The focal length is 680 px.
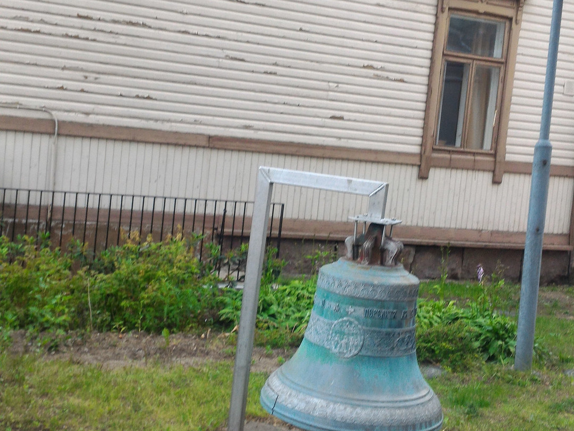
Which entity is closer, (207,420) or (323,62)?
(207,420)

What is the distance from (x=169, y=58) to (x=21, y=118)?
198cm

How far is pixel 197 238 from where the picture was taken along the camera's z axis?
6571 millimetres

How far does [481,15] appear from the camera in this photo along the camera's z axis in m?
10.2

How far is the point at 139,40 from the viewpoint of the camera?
865 cm

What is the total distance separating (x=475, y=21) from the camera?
10.3m

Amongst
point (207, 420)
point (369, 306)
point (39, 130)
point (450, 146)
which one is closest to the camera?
point (369, 306)

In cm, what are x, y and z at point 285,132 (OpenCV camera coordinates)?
(-1, -114, 940)

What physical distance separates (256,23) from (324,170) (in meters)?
2.19

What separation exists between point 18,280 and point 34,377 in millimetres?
1323

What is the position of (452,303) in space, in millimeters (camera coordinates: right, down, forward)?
(1679, 893, 6898)

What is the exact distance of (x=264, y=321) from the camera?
6.18 metres

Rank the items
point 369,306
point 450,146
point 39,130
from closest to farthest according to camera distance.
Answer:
point 369,306 < point 39,130 < point 450,146

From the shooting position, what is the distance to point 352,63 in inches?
378

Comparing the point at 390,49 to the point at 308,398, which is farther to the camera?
the point at 390,49

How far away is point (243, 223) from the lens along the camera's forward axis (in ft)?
27.1

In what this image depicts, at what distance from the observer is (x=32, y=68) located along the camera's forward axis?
8306mm

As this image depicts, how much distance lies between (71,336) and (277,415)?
3.37 meters

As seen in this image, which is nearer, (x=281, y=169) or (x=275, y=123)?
(x=281, y=169)

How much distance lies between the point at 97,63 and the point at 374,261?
699 cm

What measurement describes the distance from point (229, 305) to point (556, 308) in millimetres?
4849

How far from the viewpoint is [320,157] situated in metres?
9.52

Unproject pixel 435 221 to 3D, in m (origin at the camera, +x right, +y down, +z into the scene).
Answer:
(2.22, 0.09, 10.17)
